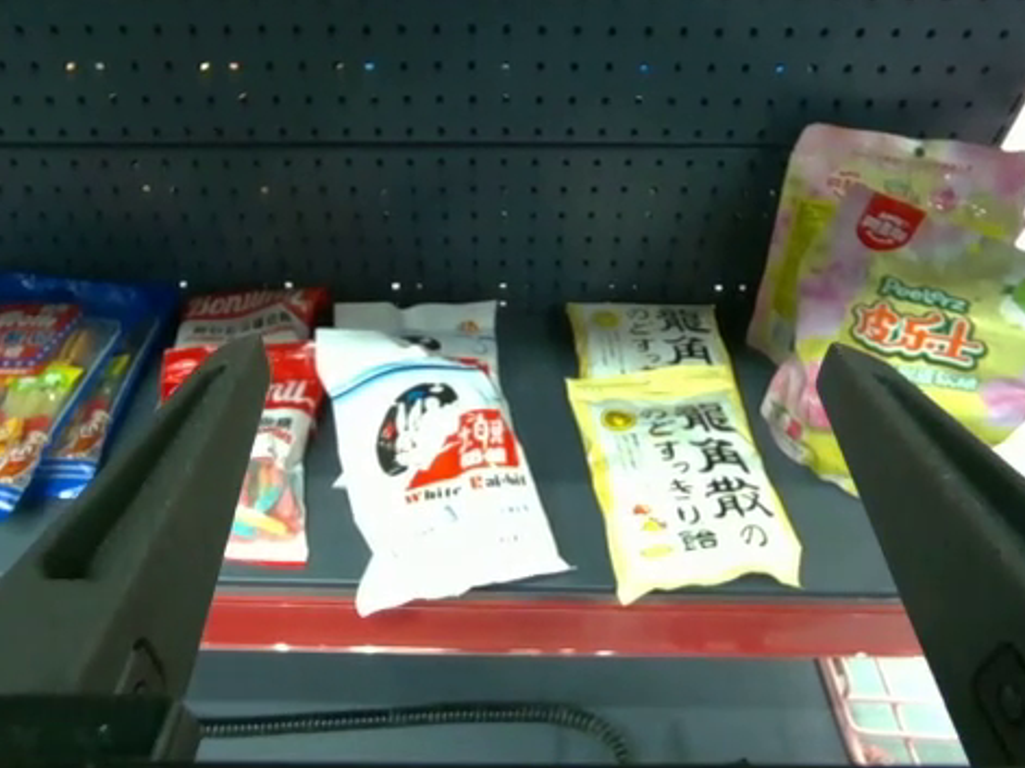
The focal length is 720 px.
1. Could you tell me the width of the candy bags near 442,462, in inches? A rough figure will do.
Something like 5 inches.
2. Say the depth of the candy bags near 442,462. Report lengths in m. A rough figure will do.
Roughly 0.46 meters.
